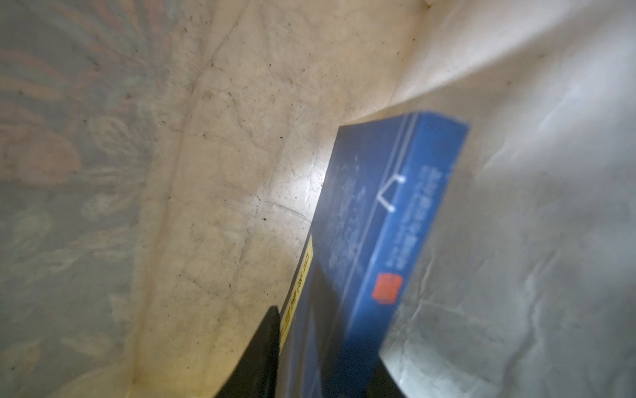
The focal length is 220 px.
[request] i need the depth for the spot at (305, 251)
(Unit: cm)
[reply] roughly 14.7 centimetres
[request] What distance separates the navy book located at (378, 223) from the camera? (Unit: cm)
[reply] roughly 5.4 centimetres
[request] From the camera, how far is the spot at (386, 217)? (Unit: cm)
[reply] roughly 5.1 centimetres
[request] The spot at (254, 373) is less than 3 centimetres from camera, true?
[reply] no
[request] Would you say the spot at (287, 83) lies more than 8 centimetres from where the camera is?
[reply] yes
